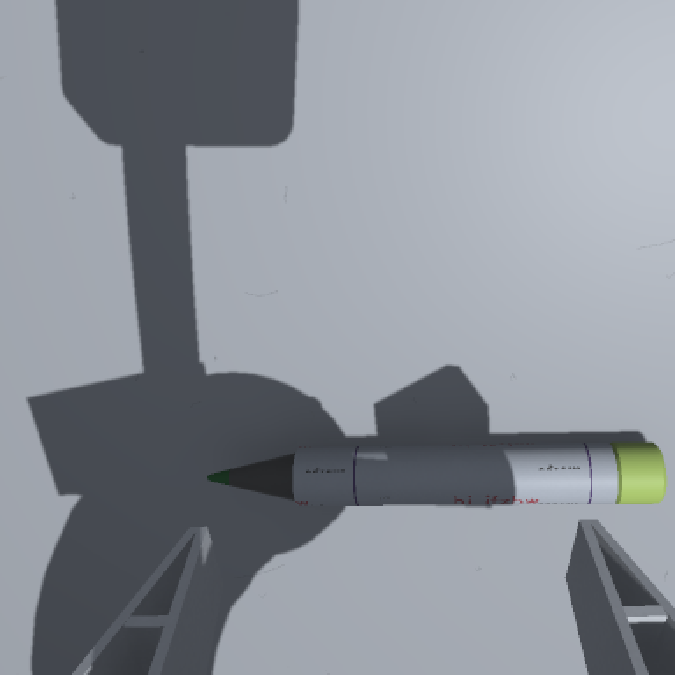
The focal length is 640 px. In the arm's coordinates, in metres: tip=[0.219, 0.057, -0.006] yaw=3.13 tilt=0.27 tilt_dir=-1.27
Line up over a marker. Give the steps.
Marker: pixel (459, 475)
Where the gripper would land: (411, 391)
Error right in the picture ~ 0.013 m
Error up in the picture ~ -0.017 m
Picture right, in the arm's axes = (cos(yaw), sin(yaw)) = (cos(3.13), sin(3.13)) = (-1.000, 0.012)
Picture up, in the arm's axes = (-sin(yaw), cos(yaw)) = (-0.012, -1.000)
Move = error right * picture right + error up * picture up = 0.013 * (-1.000, 0.012) + (-0.017) * (-0.012, -1.000) = (-0.013, 0.017) m
Goal = tip + move = (0.219, 0.057) + (-0.013, 0.017) = (0.206, 0.074) m
Distance to move = sqrt((-0.013)**2 + 0.017**2) = 0.021 m
Lined up before the move (within 0.02 m)? 0.021 >= 0.02, so no
